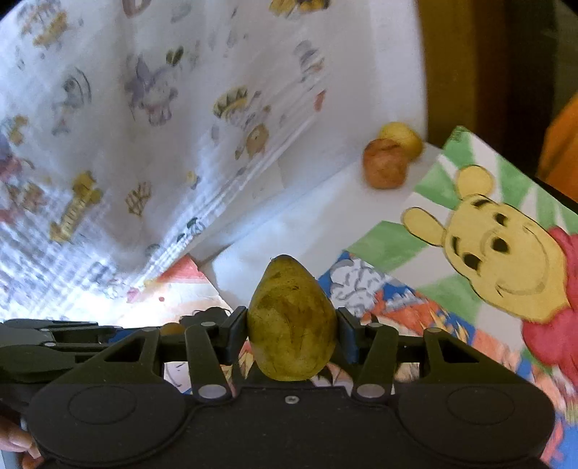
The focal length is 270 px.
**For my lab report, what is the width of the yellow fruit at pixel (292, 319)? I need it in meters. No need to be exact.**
0.04

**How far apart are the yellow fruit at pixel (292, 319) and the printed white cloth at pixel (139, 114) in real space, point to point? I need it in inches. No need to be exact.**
8

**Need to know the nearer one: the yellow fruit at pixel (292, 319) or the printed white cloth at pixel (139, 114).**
yellow fruit

